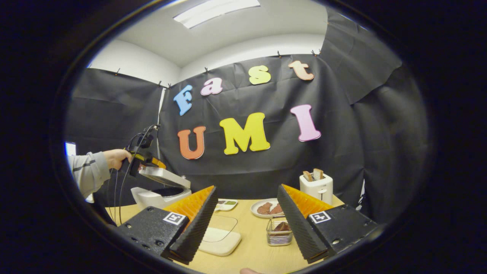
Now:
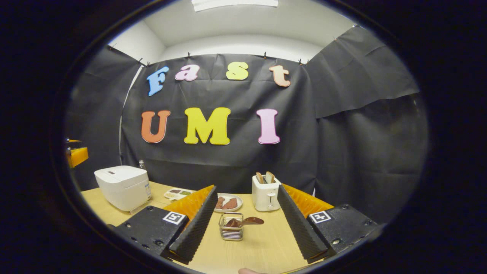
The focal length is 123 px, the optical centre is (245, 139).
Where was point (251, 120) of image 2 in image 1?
[287, 119]
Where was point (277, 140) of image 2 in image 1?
[318, 134]
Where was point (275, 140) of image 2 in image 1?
[316, 135]
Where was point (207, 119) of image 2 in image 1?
[243, 127]
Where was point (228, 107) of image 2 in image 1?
[261, 111]
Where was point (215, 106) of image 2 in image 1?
[248, 113]
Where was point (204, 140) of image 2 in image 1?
[244, 149]
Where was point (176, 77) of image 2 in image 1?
[202, 92]
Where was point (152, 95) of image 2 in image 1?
[183, 114]
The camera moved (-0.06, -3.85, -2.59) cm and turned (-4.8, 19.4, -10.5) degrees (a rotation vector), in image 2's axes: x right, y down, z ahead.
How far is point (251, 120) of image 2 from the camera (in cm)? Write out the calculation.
Match in image 1: (287, 119)
Lens distortion: small
With the camera's turn undone = (287, 119) rotated by (4.8, -19.4, 10.5) degrees = (248, 114)
Disparity in y = 114 - 120 = -6 px, too small to triangulate
Estimated depth ~ 92.3 cm
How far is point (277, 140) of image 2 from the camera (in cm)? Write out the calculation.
Match in image 1: (318, 134)
Lens distortion: too large to triangulate
Estimated depth ~ 92.6 cm
